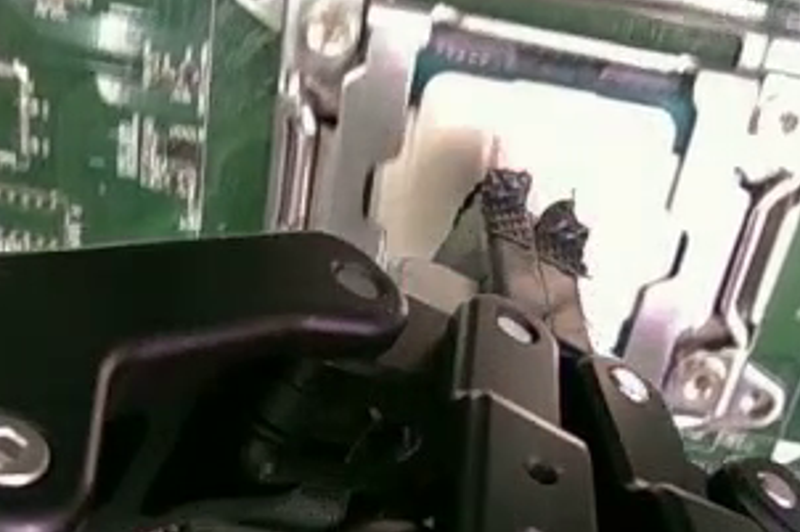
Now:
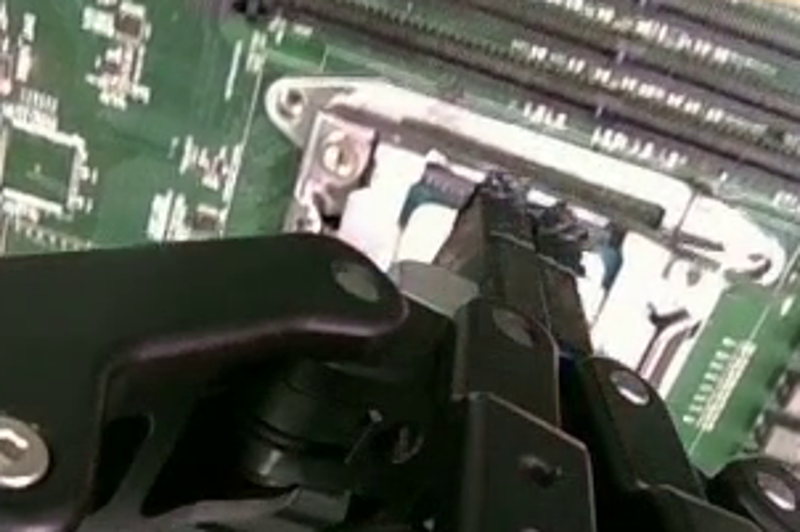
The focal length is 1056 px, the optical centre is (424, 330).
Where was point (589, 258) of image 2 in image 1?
[653, 115]
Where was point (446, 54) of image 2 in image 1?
out of view
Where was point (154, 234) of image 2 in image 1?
[126, 171]
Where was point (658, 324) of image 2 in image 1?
[752, 192]
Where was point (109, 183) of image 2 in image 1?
[65, 117]
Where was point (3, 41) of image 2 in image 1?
out of view
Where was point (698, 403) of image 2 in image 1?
out of view
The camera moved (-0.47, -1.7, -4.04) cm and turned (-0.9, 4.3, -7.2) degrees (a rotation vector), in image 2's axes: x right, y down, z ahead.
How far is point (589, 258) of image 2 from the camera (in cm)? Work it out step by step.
In image 1: (653, 115)
Lens distortion: small
Corrected for the turn = (653, 115) rotated by (0.9, -4.3, 7.2) degrees = (598, 126)
Shift in y = 126 - 258 = -132 px
Pixels from centre = 126 - 330 = -204 px
Depth = (focal length · move down - pixels from centre · move ahead) / shift = (1056 · (-1.7) - (-204) · (-4.04)) / (-132) = (-1795.2 - 824.16) / (-132) = -2619.36 / (-132) = 19.8 cm
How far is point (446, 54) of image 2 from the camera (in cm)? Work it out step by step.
In image 1: out of view, so can't triangulate
Estimated depth ≈ 18.8 cm
